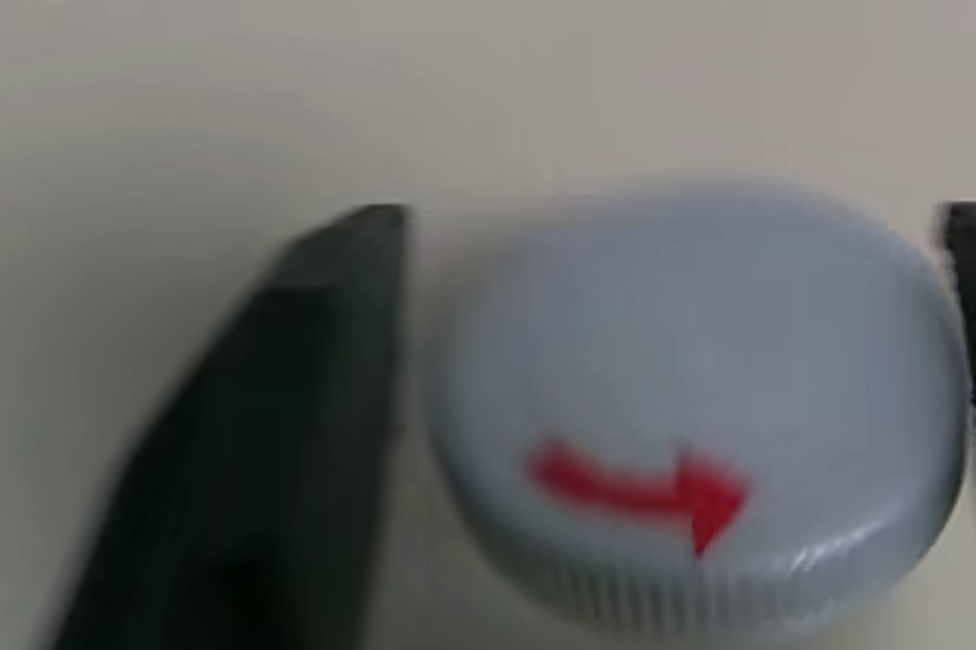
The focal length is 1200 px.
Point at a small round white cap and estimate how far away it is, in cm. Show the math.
Position in the image: (703, 407)
Edge pixels: (425, 410), (968, 410)
Apparent size = 968 − 425 = 543 px
True size ≈ 4.8 cm
Distance = focal length × true size ÷ apparent size = 1200 × 4.8 ÷ 543 = 10.6 cm
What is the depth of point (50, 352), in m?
0.18
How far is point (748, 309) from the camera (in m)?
0.10
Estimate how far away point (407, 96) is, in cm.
19.9
